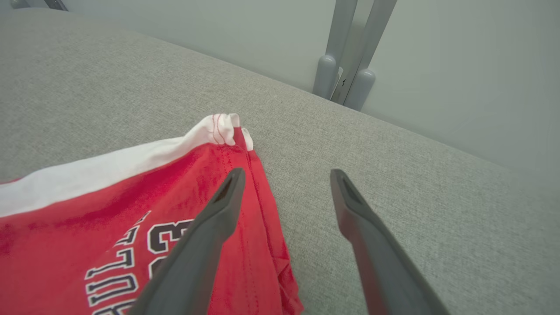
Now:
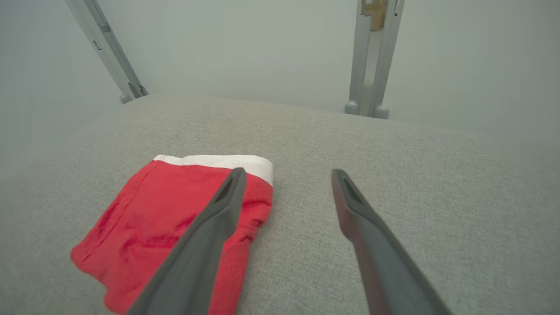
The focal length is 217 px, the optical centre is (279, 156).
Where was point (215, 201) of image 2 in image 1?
on the gripper
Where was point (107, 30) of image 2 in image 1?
out of view
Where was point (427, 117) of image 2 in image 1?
[420, 97]
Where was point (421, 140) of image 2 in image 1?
[402, 187]
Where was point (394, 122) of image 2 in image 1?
[370, 133]
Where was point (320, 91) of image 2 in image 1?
[288, 33]
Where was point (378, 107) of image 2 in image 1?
[361, 71]
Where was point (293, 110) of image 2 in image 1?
[213, 77]
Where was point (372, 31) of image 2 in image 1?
out of view
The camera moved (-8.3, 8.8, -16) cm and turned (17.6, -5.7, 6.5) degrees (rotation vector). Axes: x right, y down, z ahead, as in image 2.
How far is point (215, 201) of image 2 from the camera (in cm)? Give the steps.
In image 1: it moves with the camera, so can't triangulate
Depth by eye ≈ 8.6 cm
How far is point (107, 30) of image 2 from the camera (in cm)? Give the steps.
In image 1: out of view, so can't triangulate
Depth by eye ≈ 85.7 cm
